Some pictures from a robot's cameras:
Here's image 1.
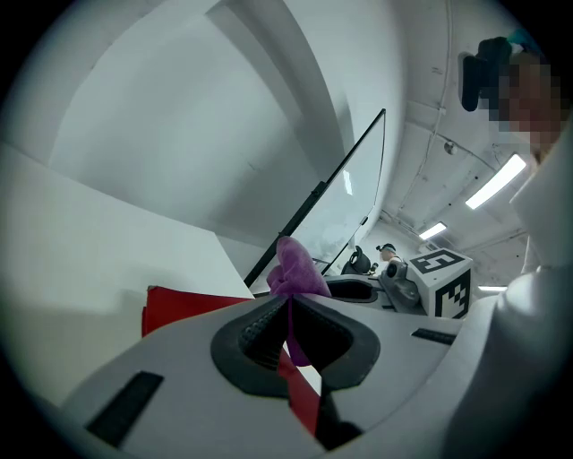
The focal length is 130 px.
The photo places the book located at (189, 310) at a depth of 4.8 inches.
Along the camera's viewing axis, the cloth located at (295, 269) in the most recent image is 5.3 inches out.
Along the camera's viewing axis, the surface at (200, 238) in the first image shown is 13.4 inches out.
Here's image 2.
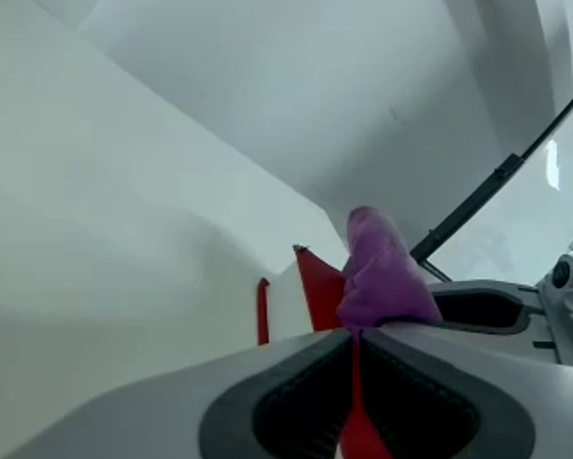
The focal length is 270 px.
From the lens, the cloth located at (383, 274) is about 5.6 inches away.
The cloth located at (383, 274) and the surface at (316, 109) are 21.3 inches apart.
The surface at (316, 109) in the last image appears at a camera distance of 23.1 inches.
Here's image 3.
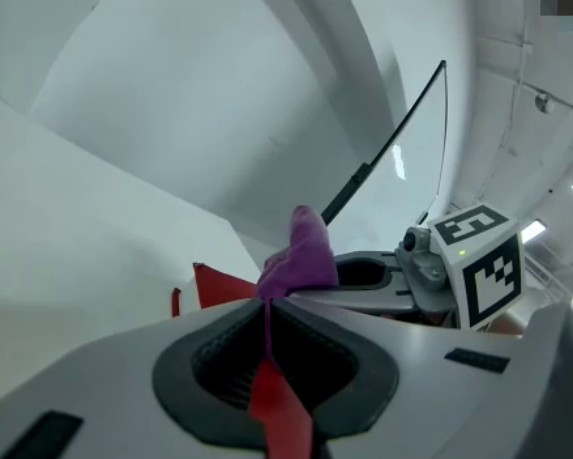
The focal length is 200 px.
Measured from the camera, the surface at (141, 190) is 11.9 inches away.
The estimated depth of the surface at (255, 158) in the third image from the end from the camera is 22.1 inches.
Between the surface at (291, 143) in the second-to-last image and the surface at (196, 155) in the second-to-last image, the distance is 14.1 inches.
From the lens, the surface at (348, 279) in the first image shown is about 6.5 inches away.
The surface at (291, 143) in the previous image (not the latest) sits 24.9 inches from the camera.
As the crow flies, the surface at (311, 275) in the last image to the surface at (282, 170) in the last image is 26.1 inches.
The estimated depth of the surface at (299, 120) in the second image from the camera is 23.6 inches.
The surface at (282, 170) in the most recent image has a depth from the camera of 30.1 inches.
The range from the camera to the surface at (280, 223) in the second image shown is 14.2 inches.
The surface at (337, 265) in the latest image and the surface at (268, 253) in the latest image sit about 34.0 inches from each other.
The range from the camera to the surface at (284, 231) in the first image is 19.8 inches.
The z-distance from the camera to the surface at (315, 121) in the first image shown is 24.1 inches.
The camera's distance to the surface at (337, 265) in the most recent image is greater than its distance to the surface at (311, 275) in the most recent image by 2.0 inches.
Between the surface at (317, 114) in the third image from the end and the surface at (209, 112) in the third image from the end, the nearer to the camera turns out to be the surface at (209, 112) in the third image from the end.
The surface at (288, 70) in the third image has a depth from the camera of 20.3 inches.
